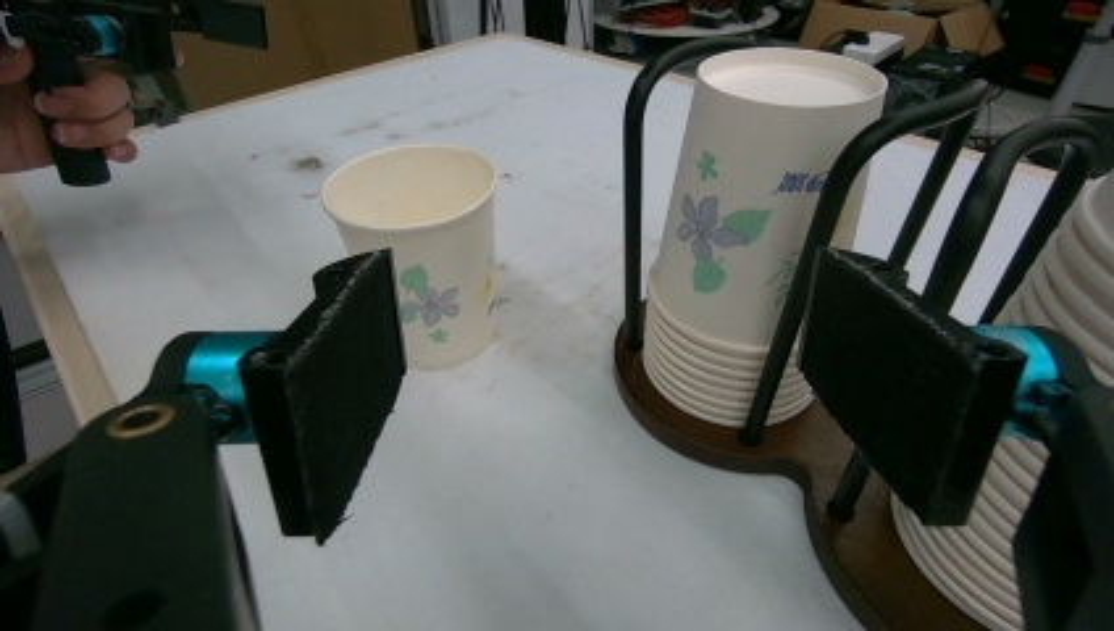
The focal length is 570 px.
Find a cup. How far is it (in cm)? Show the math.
Location: (408, 201)
Opposite edges: (408, 145), (408, 364)
Span in the image = 364 − 145 = 219 px
True span ≈ 9.8 cm
Distance from the camera = focal length × true span / span in the image = 570 × 9.8 / 219 = 25.5 cm
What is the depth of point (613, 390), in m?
0.248
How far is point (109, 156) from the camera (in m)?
0.333
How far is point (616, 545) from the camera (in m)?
0.193
